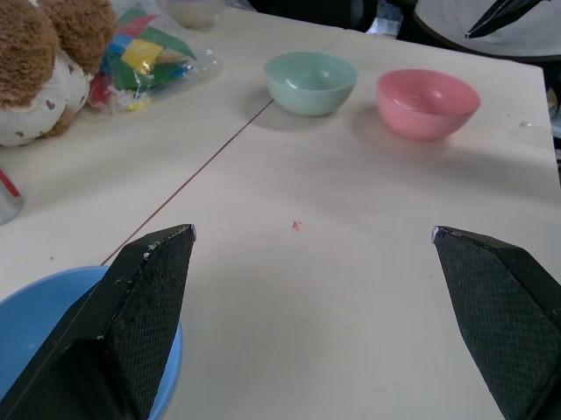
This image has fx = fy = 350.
Query: Estimate depth: the surface at column 111, row 47. [meters] Leave out the unit.
Result: 0.438
Query: Which of these is closer to the viewer: the surface at column 262, row 367 or the surface at column 313, row 83?
Result: surface at column 262, row 367
Query: Report the point-to-point distance between the surface at column 111, row 47 and the surface at column 60, row 281. [meters] Leave out the unit.
Result: 0.348
Query: Compare the depth of the surface at column 60, row 100 and the surface at column 60, row 281. Which is farther?
Result: surface at column 60, row 100
